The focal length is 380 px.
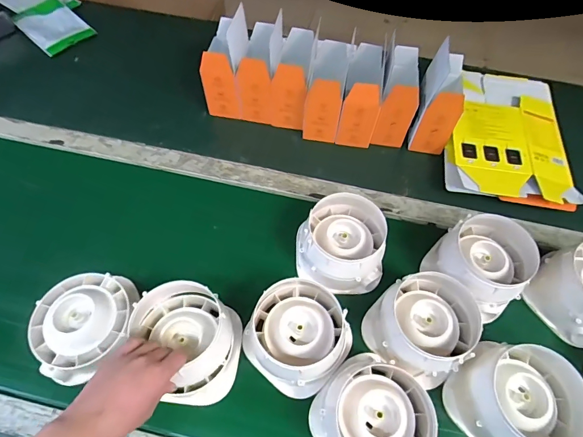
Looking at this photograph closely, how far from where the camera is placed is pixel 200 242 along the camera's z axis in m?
0.629

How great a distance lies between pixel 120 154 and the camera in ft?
2.325

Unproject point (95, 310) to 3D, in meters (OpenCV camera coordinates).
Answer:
(-0.263, 0.124, 0.510)

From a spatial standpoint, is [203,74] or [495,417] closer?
[495,417]

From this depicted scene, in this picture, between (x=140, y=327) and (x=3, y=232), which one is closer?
(x=140, y=327)

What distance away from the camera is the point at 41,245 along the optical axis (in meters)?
0.611

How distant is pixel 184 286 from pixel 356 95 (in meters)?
0.406

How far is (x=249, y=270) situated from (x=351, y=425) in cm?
27.1

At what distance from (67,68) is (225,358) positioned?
0.721 meters

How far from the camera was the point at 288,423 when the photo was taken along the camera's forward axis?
0.517m

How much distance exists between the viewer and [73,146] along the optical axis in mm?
722

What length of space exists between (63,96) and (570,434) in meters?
1.027

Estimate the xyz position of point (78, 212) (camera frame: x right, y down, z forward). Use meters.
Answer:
(-0.357, -0.010, 0.636)

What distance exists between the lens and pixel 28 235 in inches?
24.37

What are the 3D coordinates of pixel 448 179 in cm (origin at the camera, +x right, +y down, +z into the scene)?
(28.0, -7.0, 67.5)

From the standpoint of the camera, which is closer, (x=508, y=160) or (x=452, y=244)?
(x=452, y=244)

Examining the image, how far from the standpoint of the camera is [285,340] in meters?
0.498

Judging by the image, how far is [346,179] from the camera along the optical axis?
78.6cm

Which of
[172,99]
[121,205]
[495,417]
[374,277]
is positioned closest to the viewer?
[495,417]

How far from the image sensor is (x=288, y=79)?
2.108 feet

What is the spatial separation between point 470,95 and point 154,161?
646mm

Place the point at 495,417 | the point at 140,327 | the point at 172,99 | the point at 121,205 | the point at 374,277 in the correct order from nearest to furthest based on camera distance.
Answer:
1. the point at 495,417
2. the point at 140,327
3. the point at 374,277
4. the point at 121,205
5. the point at 172,99

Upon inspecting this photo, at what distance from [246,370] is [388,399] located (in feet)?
0.643
